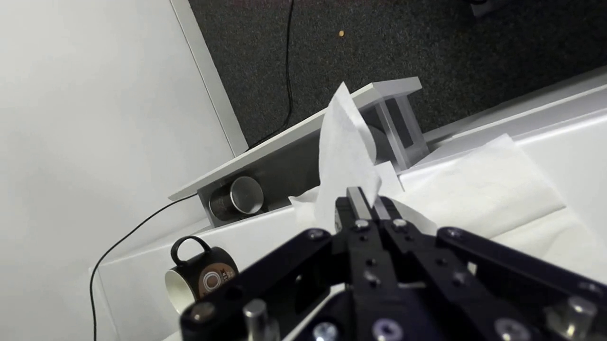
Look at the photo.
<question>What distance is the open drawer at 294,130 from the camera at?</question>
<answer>476 millimeters</answer>
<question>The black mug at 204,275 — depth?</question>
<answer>512 millimeters</answer>
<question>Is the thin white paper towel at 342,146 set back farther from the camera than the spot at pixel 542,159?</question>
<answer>no</answer>
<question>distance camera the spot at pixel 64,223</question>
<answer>1097 millimeters</answer>
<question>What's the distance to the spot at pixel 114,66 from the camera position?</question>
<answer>1372 millimeters</answer>
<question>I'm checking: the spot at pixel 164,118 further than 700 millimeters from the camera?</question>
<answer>yes</answer>
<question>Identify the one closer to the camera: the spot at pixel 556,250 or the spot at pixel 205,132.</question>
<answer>the spot at pixel 556,250</answer>
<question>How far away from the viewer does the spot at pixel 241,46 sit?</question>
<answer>1662 millimeters</answer>
